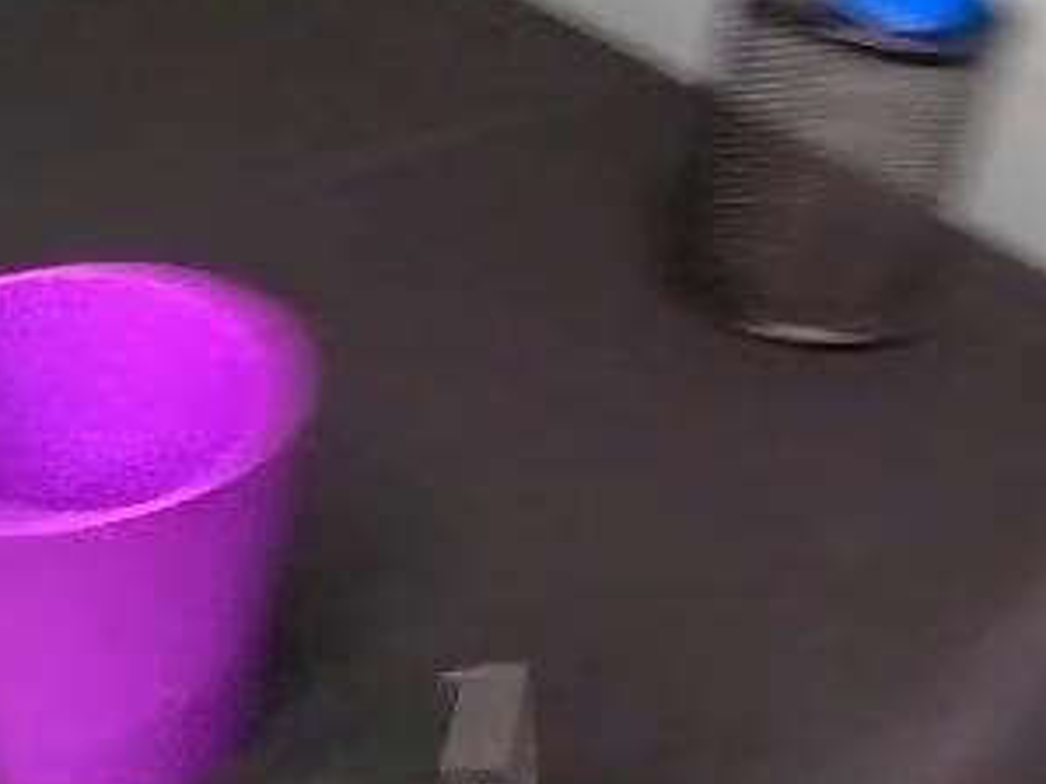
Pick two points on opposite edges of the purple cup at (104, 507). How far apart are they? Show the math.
True size: about 9.4 cm
Edges: (11, 273), (211, 774)
Size in pixels = sqrt((211 - 11)^2 + (774 - 273)^2) = 539 px
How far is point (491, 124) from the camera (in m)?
0.493
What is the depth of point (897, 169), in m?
0.382
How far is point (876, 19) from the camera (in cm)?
38.7
